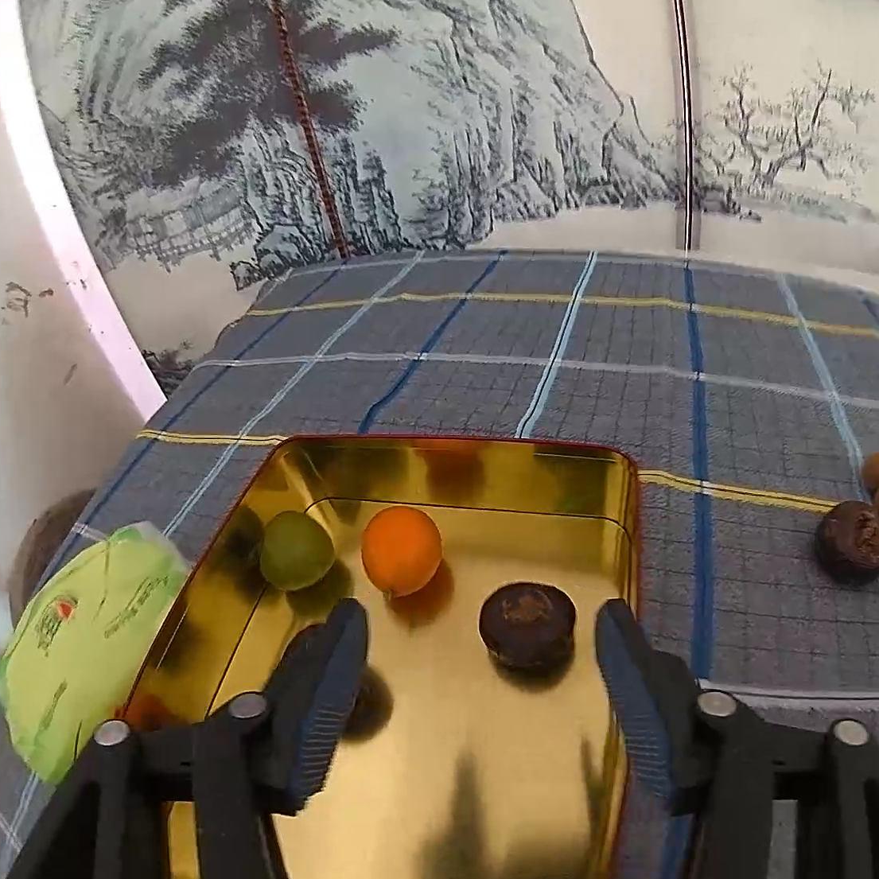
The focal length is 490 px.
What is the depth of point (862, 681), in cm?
15.0
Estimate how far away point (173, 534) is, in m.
0.271
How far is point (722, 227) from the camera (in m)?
0.553
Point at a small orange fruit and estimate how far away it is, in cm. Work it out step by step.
Position in the image: (402, 550)
Edge pixels: (401, 505), (401, 598)
Size in pixels = 598 − 505 = 93 px
Physical size ≈ 4.0 cm
Distance = focal length × physical size / size in pixels = 490 × 4.0 / 93 = 21.1 cm
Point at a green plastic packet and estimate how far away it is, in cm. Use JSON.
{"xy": [87, 643], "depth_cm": 15.1}
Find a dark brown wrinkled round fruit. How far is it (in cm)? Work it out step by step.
Position in the image: (527, 625)
Edge pixels: (478, 627), (574, 634)
Size in pixels = √((574 − 478)² + (634 − 627)²) = 96 px
Physical size ≈ 3.7 cm
Distance = focal length × physical size / size in pixels = 490 × 3.7 / 96 = 18.9 cm
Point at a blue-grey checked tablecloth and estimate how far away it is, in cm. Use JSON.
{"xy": [565, 373], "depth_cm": 32.7}
